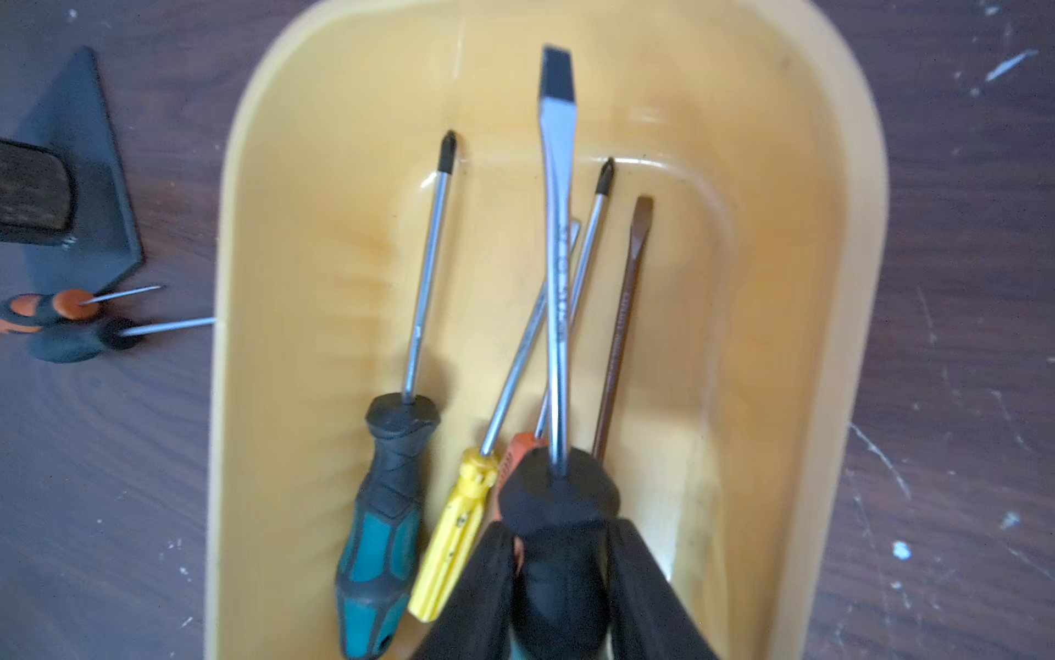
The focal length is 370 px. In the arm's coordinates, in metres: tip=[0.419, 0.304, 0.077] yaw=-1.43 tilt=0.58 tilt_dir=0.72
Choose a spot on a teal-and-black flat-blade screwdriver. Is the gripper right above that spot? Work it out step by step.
Teal-and-black flat-blade screwdriver: at (557, 258)
Going straight down, the gripper lands at: (546, 542)
Offset right in the image ≈ 0.009 m
Offset up in the image ≈ 0.064 m
Image right, in the arm's axes = (cos(yaw), sin(yaw)) = (cos(-1.43), sin(-1.43)) = (0.140, -0.990)
Image up, in the arm's axes = (-sin(yaw), cos(yaw)) = (0.990, 0.140)
Move = offset right × image right + offset up × image up = 0.009 × (0.140, -0.990) + 0.064 × (0.990, 0.140) = (0.065, 0.000) m
New position = tip + move = (0.419, 0.304) + (0.065, 0.000) = (0.484, 0.304) m
Distance to move = √(0.065² + 0.000²) = 0.065 m
Lined up (within 0.02 m)? 0.065 ≥ 0.02, so no
